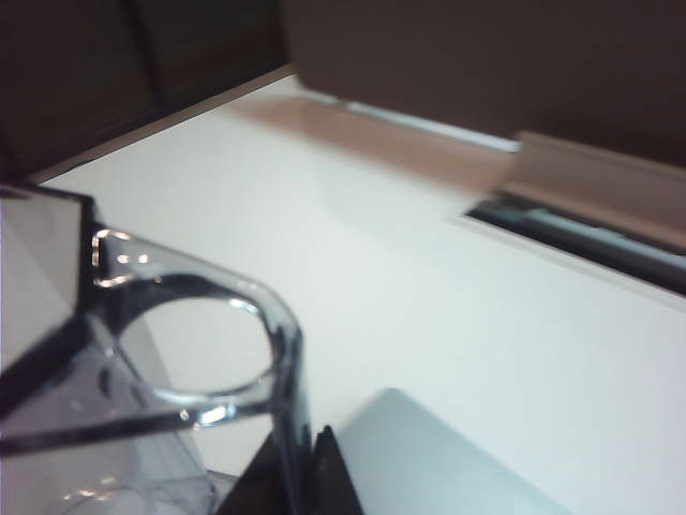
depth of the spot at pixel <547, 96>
Maybe 51.6 centimeters.

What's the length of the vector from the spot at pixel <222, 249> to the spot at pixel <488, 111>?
Close to 34.7 centimeters.

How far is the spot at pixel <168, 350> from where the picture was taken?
The spot at pixel <168, 350> sits about 41.0 centimeters away.

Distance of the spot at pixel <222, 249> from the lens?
Maybe 51.5 centimeters.

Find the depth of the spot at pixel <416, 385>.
35.5 centimeters.

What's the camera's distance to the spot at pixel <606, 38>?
Somewhere near 44.4 centimeters.

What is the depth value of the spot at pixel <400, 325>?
About 40.2 centimeters from the camera.

